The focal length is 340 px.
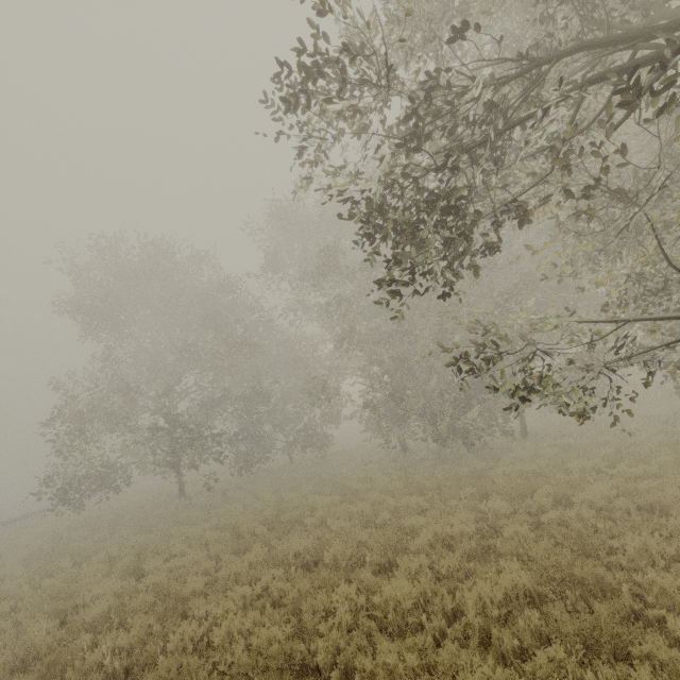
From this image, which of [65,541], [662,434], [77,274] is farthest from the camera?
[77,274]

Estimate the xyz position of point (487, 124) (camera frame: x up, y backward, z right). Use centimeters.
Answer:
(299, -472, 204)

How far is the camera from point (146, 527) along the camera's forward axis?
1577cm

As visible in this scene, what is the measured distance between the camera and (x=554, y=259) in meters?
15.0

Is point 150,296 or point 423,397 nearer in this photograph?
point 423,397

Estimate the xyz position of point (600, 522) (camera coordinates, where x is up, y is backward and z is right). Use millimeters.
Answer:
(-3787, -7066, 5421)

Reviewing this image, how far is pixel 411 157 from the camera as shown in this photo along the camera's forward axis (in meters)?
5.57

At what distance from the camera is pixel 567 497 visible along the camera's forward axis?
8.68 m

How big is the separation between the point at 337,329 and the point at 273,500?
27.4 ft

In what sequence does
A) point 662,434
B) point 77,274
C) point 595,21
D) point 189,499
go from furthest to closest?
point 77,274, point 189,499, point 662,434, point 595,21

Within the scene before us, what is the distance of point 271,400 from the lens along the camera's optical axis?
2041cm

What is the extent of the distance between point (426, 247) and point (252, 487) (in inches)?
748

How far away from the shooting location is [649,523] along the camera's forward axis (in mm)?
6270

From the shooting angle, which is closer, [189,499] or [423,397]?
[423,397]

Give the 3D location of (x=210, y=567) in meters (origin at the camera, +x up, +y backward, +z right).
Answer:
(-5.77, -8.61, -3.27)

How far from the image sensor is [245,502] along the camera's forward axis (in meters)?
16.2

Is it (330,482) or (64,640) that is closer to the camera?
(64,640)

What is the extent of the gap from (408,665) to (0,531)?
32.1 m

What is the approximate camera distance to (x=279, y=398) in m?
20.5

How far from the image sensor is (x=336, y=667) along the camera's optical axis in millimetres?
4738

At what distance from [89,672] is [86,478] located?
624 inches

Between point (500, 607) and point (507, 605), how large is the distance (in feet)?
1.84

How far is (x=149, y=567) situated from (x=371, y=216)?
10880 millimetres
